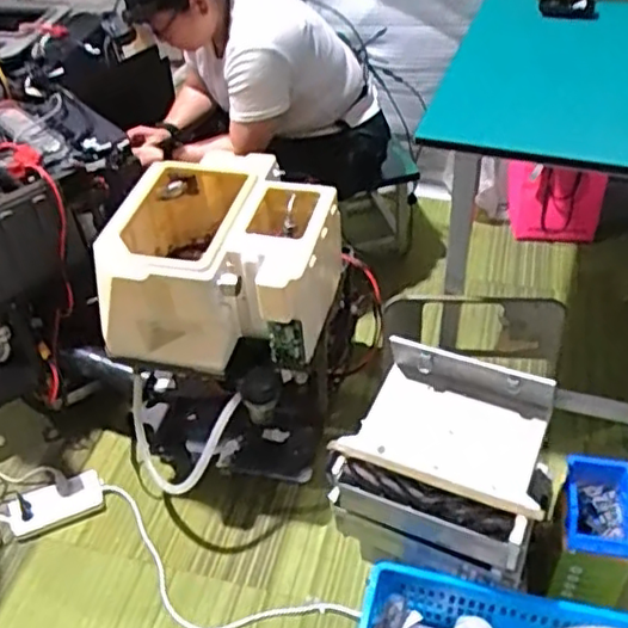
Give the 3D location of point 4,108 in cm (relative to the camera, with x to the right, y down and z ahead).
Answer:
(-69.9, -46.5, 167.7)

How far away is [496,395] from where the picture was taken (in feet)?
3.961

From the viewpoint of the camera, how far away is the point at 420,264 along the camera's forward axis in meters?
2.101

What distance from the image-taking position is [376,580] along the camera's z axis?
119.5cm

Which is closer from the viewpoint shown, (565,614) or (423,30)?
(565,614)

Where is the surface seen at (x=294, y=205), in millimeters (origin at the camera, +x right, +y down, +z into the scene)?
(-36, -199, 1384)

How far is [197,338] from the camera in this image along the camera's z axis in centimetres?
134.4

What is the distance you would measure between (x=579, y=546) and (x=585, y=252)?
3.397 ft

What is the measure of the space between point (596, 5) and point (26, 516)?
5.095 ft

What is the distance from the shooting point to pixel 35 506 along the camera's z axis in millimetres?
1548

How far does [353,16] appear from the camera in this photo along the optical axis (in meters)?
2.024

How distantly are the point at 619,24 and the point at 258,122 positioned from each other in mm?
757

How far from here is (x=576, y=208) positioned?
78.59 inches

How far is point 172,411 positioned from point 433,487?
0.664m

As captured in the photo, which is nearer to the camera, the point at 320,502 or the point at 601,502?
the point at 601,502

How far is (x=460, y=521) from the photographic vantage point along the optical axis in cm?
109.5

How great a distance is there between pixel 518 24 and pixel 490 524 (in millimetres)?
1001

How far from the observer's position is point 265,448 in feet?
5.000

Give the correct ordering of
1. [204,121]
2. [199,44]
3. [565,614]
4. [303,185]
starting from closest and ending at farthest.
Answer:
1. [565,614]
2. [303,185]
3. [199,44]
4. [204,121]

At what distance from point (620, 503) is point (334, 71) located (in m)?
0.992

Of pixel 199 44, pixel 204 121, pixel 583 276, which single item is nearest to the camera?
pixel 199 44

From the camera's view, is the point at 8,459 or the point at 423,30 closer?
the point at 8,459

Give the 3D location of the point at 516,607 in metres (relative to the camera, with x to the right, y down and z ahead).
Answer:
(0.307, 0.445, 1.163)
